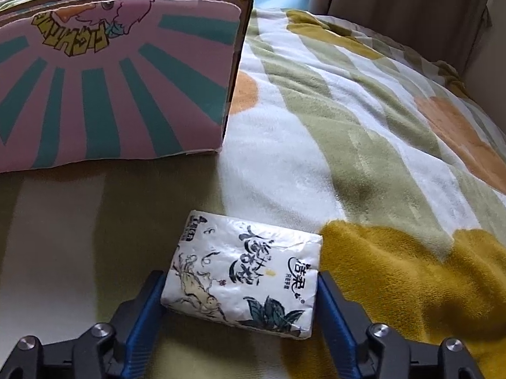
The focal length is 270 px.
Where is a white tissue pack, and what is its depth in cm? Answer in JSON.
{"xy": [243, 273], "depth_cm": 10.5}
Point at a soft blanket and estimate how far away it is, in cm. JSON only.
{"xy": [392, 153], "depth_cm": 18.4}
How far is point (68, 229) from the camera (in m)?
0.131
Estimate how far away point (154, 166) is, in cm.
16.3
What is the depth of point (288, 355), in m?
0.104
